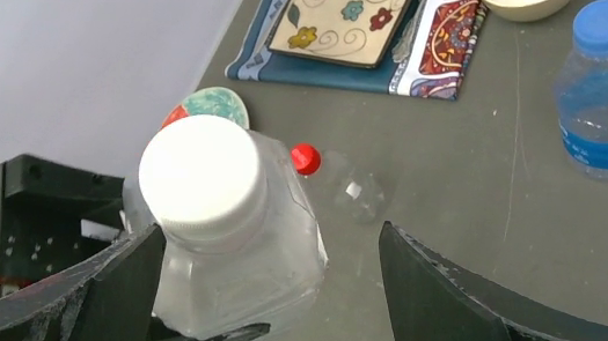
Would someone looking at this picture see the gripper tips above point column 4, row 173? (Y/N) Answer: N
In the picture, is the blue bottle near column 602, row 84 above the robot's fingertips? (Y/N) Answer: Y
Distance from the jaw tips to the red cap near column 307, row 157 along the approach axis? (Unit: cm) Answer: 21.2 cm
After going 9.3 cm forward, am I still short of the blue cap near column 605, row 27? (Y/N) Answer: Y
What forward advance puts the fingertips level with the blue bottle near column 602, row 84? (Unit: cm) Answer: 15.9 cm
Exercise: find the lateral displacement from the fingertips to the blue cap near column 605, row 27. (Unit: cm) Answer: right by 20.0 cm
